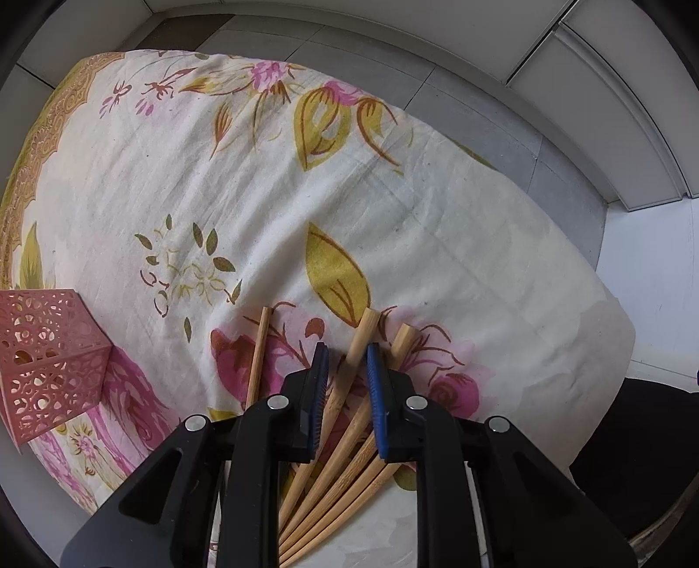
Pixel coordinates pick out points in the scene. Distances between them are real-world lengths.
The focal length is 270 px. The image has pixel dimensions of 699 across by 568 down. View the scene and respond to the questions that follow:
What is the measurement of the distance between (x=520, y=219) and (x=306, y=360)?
13.7cm

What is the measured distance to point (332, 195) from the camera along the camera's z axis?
124 mm

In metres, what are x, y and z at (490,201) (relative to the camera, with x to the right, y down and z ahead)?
(0.075, -0.045, 0.124)

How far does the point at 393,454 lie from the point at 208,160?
16.1 centimetres

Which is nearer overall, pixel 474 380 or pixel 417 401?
pixel 417 401

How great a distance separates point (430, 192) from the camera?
0.408 feet

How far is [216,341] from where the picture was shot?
120mm

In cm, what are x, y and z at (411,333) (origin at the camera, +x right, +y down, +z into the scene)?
(2.9, 2.2, 12.4)

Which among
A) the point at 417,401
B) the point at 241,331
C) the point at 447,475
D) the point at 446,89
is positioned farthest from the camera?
the point at 446,89

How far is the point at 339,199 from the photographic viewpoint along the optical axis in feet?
0.41

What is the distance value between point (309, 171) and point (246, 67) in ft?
0.33

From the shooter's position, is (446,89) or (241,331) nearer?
(241,331)

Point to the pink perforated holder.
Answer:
[47, 358]

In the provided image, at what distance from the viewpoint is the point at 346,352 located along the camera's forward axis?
0.13 meters

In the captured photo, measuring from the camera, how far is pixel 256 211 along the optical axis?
0.12 metres

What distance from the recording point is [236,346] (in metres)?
0.12

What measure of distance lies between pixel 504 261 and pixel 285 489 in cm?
18.6

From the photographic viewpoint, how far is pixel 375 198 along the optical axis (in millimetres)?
124

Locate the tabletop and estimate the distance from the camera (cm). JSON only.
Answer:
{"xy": [437, 244], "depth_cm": 12.4}
